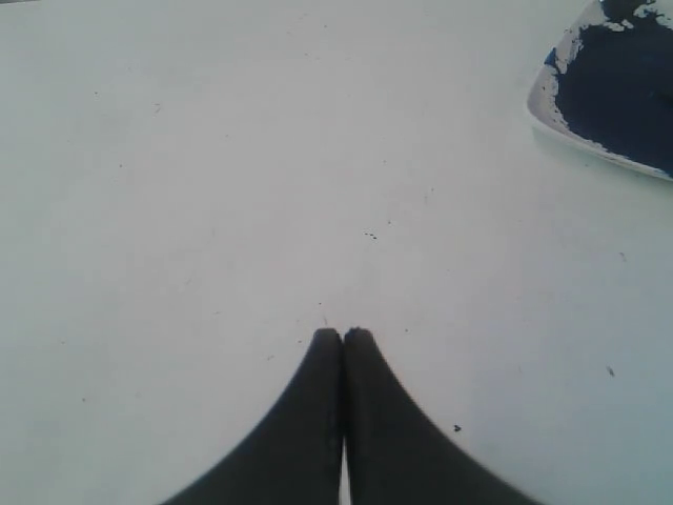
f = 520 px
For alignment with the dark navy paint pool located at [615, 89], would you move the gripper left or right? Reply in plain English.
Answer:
Easy: right.
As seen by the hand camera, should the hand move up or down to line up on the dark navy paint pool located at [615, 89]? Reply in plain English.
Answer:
Go up to aim at the dark navy paint pool located at [615, 89].
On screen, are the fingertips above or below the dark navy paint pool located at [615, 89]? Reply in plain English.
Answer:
In the picture, the fingertips are below the dark navy paint pool located at [615, 89].
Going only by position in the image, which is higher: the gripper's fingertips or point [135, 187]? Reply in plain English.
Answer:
In the image, point [135, 187] appears higher than the gripper's fingertips.
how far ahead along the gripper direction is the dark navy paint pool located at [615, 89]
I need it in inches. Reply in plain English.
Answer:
12 in more.
